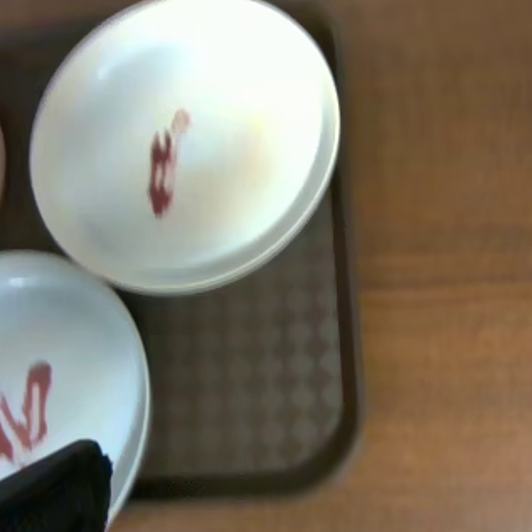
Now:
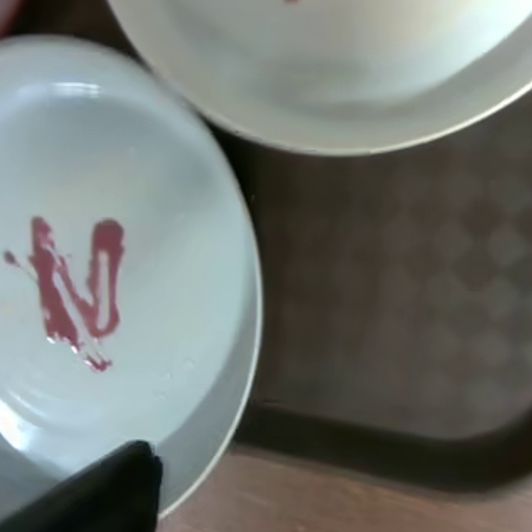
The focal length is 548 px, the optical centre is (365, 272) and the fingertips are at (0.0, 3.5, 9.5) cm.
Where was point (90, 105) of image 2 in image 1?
[30, 291]
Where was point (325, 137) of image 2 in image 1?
[185, 281]
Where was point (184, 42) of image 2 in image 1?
[94, 244]
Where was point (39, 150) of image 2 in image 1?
out of view
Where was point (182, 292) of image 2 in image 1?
[95, 400]
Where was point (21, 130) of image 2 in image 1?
out of view
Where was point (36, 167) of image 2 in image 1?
out of view
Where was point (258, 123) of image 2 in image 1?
[144, 281]
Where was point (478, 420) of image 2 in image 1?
[304, 447]
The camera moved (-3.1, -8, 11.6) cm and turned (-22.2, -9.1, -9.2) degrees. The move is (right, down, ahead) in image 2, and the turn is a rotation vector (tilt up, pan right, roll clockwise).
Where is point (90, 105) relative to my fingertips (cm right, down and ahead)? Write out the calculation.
Match in image 1: (30, 291)
Lens distortion: small
Without the rotation = (30, 291) rotated by (22.2, 9.1, 9.2) degrees = (137, 29)
Disparity in y = 29 − 105 = -76 px
Pixels from centre = 29 − 272 = -243 px
Depth = (focal length × move down − pixels from centre × move ahead) ÷ disparity = (548 × (-8) − (-243) × 11.6) ÷ (-76) = (-4384 − (-2818.8)) ÷ (-76) = -1565.2 ÷ (-76) = 20.6 cm
Right of the camera = (x − centre x) × depth ÷ focal length = (90 − 365) × 20.6 ÷ 548 = -10.3 cm
Down from the camera = (y − centre y) × depth ÷ focal length = (105 − 272) × 20.6 ÷ 548 = -6.3 cm
From the fingertips = (right, down, depth) − fingertips = (-10.3, -6.3, 20.6) − (0.0, 3.5, 9.5) = (-10.3, -9.8, 11.1) cm
Between the fingers? no
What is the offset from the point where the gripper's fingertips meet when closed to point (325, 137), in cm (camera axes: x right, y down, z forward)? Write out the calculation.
Match in image 1: (185, 281)
Lens distortion: small
Without the rotation = (185, 281) rotated by (22.2, 9.1, 9.2) degrees = (286, 39)
Disparity in y = 39 − 137 = -98 px
Pixels from centre = 39 − 272 = -233 px
Depth = (focal length × move down − pixels from centre × move ahead) ÷ disparity = (548 × (-8) − (-233) × 11.6) ÷ (-98) = (-4384 − (-2702.8)) ÷ (-98) = -1681.2 ÷ (-98) = 17.2 cm
Right of the camera = (x − centre x) × depth ÷ focal length = (325 − 365) × 17.2 ÷ 548 = -1.3 cm
Down from the camera = (y − centre y) × depth ÷ focal length = (137 − 272) × 17.2 ÷ 548 = -4.2 cm
From the fingertips = (right, down, depth) − fingertips = (-1.3, -4.2, 17.2) − (0.0, 3.5, 9.5) = (-1.3, -7.7, 7.7) cm
Between the fingers? no
